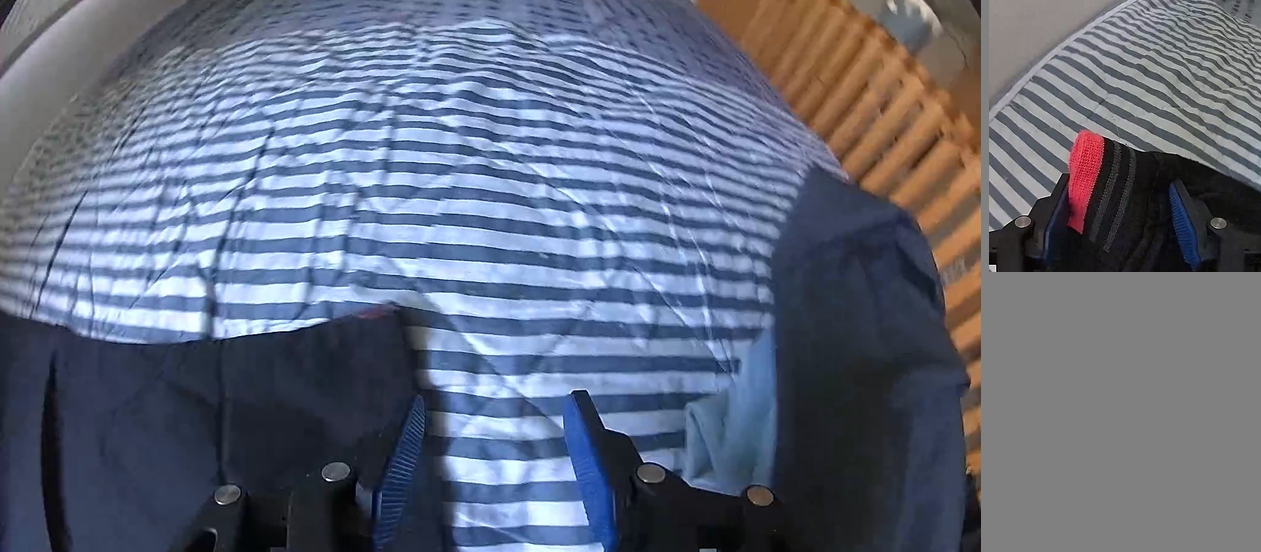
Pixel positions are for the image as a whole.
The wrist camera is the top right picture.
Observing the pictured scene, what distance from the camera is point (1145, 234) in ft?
0.412

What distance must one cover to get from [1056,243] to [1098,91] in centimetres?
23.1

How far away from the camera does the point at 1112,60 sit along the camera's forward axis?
31.6 centimetres

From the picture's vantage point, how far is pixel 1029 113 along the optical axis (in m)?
0.260

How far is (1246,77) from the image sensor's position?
11.62 inches

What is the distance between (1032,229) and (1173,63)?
293 mm

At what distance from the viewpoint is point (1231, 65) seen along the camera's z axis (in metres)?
0.304

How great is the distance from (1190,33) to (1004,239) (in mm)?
397

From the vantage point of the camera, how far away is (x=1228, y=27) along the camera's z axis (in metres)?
0.370

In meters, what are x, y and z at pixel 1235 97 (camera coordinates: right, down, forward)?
(0.150, -0.049, 0.270)

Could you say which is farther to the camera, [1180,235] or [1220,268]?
[1180,235]

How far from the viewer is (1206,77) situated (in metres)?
0.286

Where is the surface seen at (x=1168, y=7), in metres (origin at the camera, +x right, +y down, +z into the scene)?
(0.095, -0.269, 0.407)

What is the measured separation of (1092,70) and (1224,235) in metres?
0.280

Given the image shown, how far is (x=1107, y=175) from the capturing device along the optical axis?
0.116 metres

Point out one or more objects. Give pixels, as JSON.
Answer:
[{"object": "pants", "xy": [1154, 271]}]

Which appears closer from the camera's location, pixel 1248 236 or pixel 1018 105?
pixel 1248 236

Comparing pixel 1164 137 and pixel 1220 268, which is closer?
pixel 1220 268
